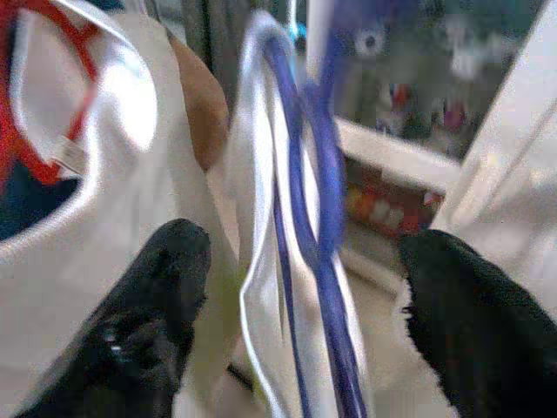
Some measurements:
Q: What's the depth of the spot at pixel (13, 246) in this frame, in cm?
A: ~12.9cm.
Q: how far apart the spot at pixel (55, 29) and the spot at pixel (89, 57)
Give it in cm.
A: ~1.8cm.
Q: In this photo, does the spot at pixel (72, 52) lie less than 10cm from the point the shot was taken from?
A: No.
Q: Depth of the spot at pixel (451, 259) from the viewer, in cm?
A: ~8.0cm.
